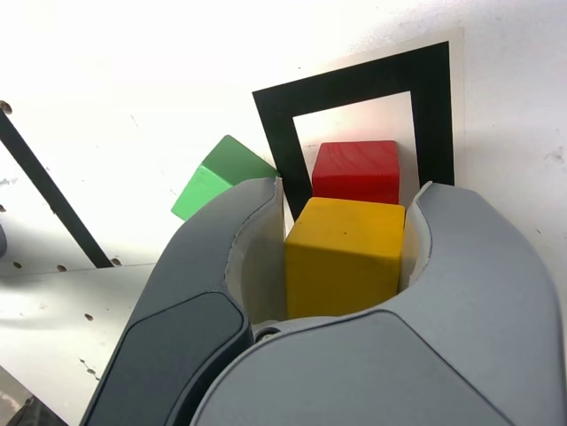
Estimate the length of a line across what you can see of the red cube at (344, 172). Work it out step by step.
Actual span: about 3.9 cm
Edge pixels: (313, 172), (399, 172)
Apparent span = 399 - 313 = 86 px
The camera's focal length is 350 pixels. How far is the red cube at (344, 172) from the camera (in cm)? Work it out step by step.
Distance = focal length * actual span / apparent span = 350 * 3.9 / 86 = 15.9 cm
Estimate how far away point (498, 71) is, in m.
0.16
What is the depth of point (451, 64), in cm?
16.0
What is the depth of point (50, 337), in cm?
39.5
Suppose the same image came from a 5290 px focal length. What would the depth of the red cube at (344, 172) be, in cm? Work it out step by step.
Distance = focal length * actual span / apparent span = 5290 * 3.9 / 86 = 239.9 cm
